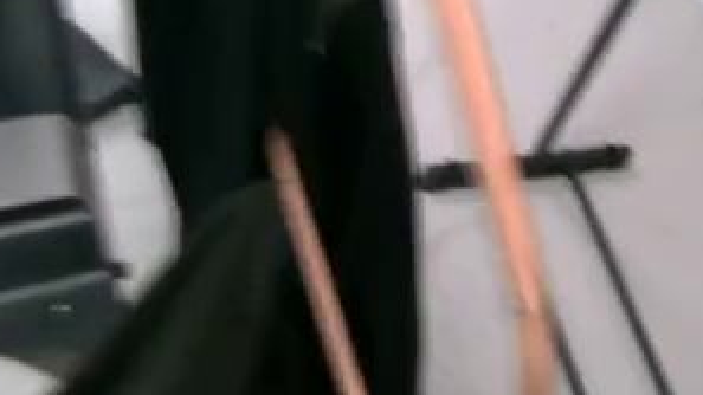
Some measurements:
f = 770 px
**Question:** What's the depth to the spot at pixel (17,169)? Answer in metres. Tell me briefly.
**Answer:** Depth: 0.40 m.

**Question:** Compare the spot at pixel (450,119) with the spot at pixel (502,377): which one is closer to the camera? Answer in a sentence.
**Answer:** The spot at pixel (502,377) is in front.

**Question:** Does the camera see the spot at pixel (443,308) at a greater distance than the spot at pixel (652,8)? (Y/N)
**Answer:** N

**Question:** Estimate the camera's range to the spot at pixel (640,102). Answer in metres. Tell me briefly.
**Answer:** 1.47 m or so.

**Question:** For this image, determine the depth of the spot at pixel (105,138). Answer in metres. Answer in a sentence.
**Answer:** The spot at pixel (105,138) sits about 1.25 m away.

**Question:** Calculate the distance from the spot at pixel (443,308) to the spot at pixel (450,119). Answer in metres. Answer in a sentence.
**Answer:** The distance is about 0.37 m.

